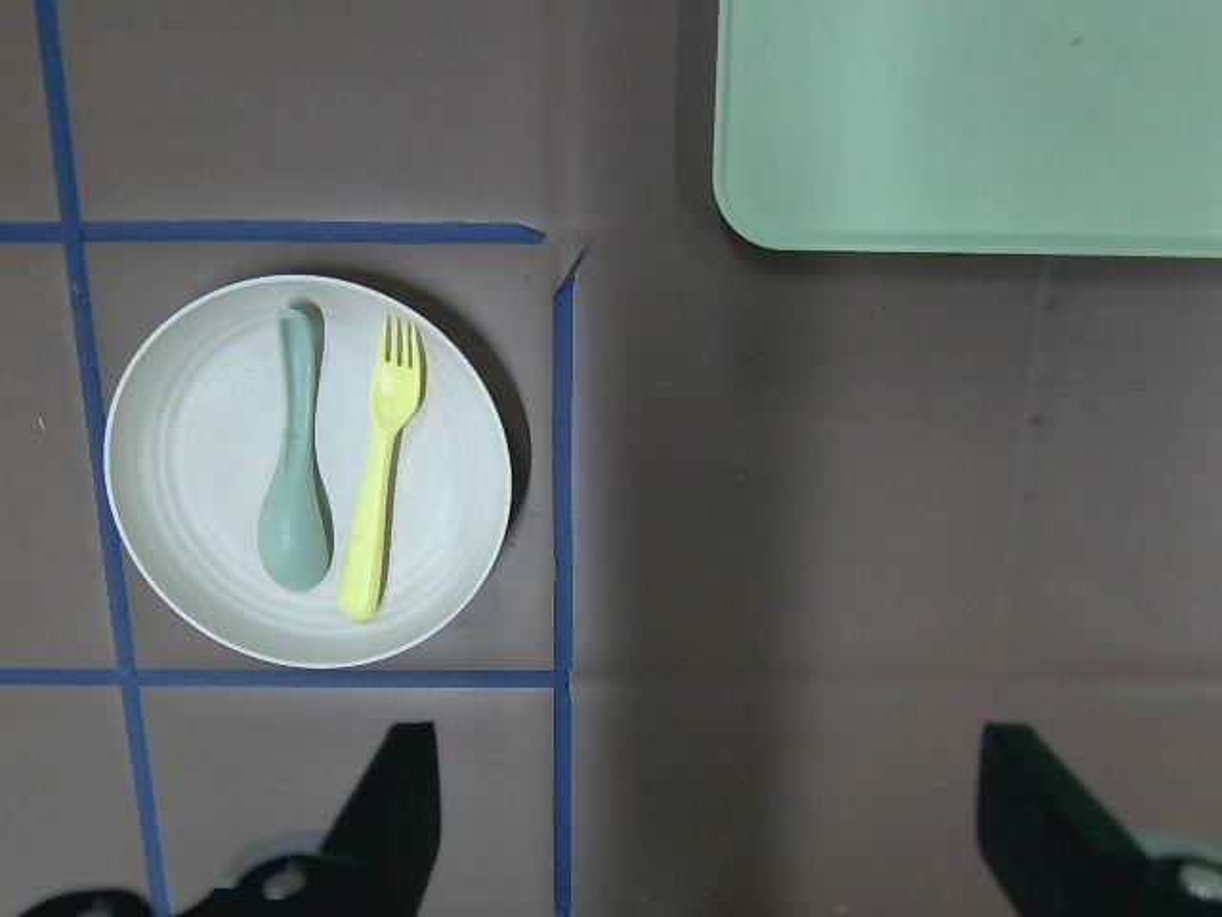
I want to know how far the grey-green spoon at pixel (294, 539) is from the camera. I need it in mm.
462
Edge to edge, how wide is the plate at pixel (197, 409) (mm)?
201
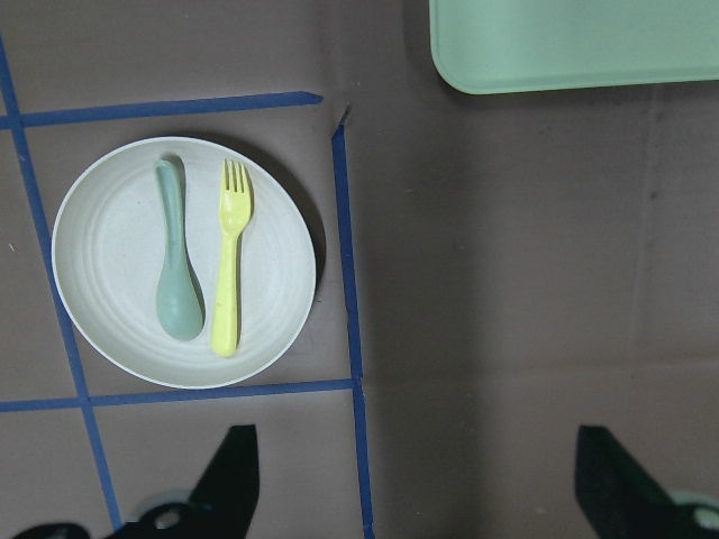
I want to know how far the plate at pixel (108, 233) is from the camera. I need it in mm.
415
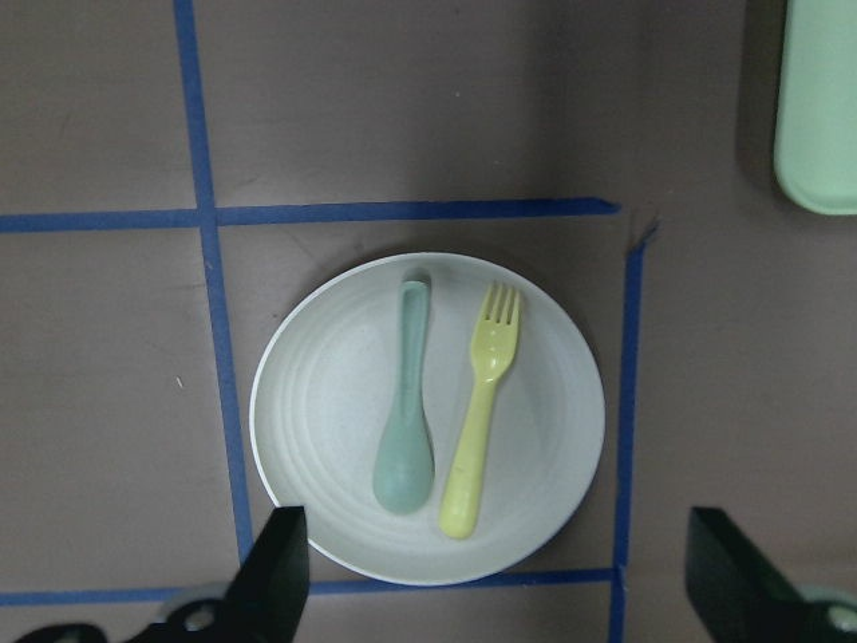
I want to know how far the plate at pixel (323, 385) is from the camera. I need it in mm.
370
